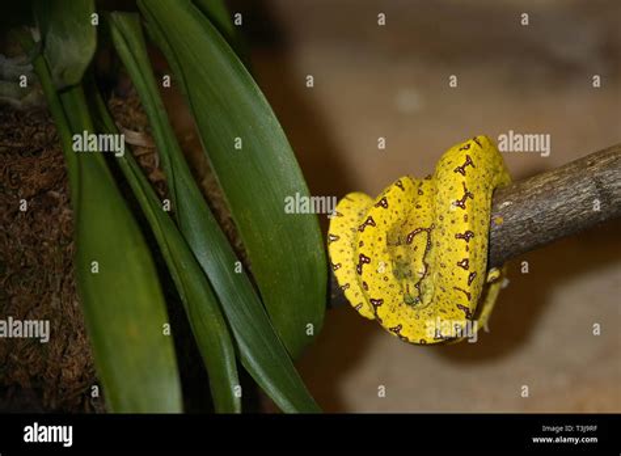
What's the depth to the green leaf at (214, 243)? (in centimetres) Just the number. 44.3
